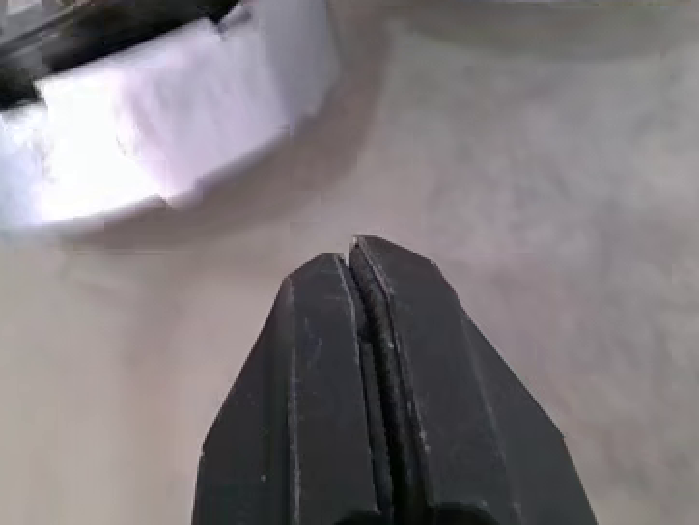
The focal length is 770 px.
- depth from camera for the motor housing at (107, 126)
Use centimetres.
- 11.3 centimetres.
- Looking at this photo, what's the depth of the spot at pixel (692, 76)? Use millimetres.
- 142 millimetres.
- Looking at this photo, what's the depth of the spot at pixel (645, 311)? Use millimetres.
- 119 millimetres.
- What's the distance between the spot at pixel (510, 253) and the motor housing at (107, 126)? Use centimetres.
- 6.8 centimetres.
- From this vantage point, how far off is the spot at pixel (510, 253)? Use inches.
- 5.1 inches.
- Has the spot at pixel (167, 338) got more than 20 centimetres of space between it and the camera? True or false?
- False.
